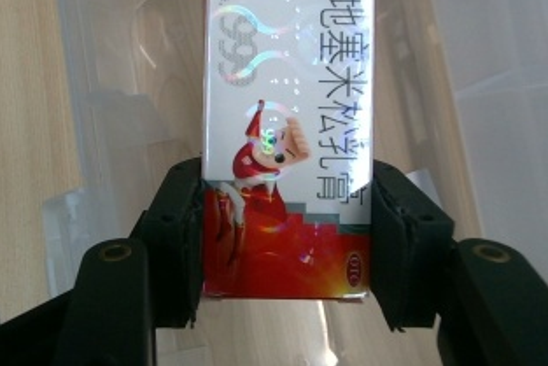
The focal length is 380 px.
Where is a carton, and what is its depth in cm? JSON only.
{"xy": [286, 84], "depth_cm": 8.9}
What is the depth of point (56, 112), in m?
0.223
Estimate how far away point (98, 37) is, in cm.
22.8
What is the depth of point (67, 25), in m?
0.228
